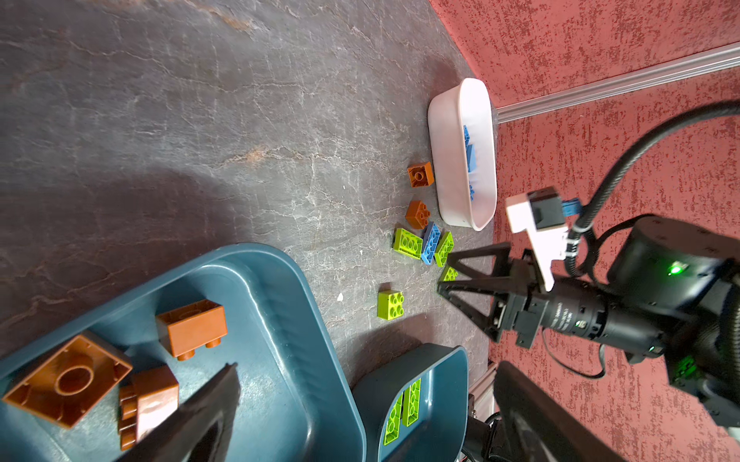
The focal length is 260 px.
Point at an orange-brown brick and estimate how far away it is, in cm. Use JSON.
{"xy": [417, 214], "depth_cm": 40.5}
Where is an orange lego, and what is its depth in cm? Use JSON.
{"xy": [75, 376], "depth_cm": 13.4}
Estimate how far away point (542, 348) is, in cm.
72.5
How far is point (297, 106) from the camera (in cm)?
25.9
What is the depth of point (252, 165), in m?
0.226
